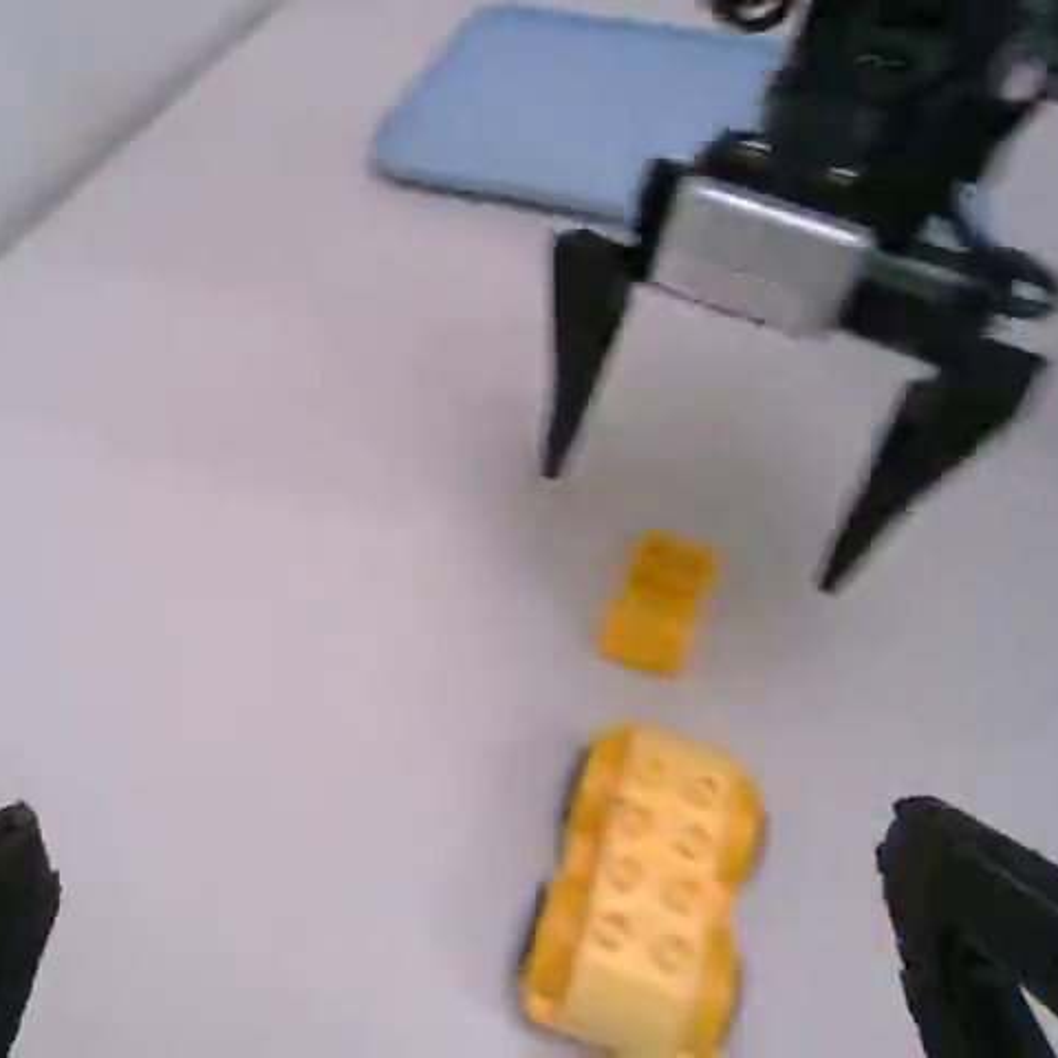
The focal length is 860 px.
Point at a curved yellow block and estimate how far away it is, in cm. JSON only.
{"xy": [631, 959], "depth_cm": 22.7}
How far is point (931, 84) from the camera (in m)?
0.23
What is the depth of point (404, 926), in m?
0.27
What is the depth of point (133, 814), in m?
0.29
